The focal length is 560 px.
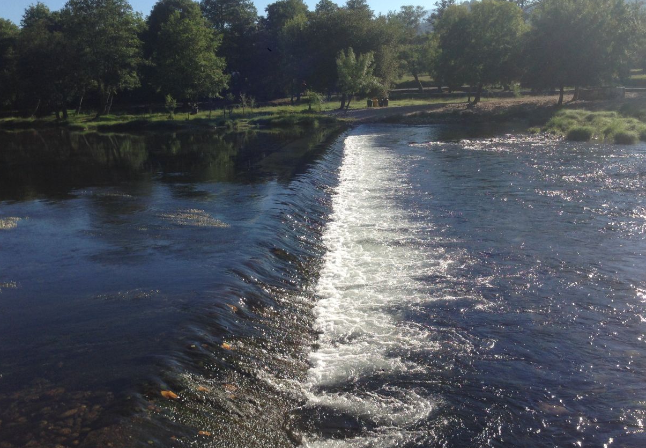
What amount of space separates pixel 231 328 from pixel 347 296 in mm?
2909

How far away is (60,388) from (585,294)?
8.72 m

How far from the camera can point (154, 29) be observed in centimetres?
7257

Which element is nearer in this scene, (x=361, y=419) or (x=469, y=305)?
(x=361, y=419)

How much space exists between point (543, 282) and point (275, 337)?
5.61 m

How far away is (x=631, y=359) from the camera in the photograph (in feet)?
26.1

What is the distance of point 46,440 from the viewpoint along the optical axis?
17.9ft

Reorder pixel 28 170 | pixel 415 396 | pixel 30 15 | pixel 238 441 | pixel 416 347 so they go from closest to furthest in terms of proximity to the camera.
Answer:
pixel 238 441, pixel 415 396, pixel 416 347, pixel 28 170, pixel 30 15

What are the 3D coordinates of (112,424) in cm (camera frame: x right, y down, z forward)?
(-214, 204, 570)

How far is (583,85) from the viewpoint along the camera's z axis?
161 feet

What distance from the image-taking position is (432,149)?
102 feet

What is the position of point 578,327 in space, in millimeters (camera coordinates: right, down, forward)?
(4103, 1661, 8982)

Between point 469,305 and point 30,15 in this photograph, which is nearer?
point 469,305

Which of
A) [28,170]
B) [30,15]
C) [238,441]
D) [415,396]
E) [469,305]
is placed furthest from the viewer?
[30,15]

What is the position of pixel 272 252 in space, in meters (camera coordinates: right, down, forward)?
(-1.08, 0.62, 12.07)

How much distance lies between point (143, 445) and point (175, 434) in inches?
13.6

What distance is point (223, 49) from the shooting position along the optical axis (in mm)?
71627

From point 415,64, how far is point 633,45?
28403 millimetres

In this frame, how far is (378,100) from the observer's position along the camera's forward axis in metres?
59.5

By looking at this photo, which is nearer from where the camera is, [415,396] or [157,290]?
[415,396]

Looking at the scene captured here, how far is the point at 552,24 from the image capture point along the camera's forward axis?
47.6 m

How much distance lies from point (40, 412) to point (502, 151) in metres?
27.2

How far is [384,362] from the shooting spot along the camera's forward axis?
311 inches
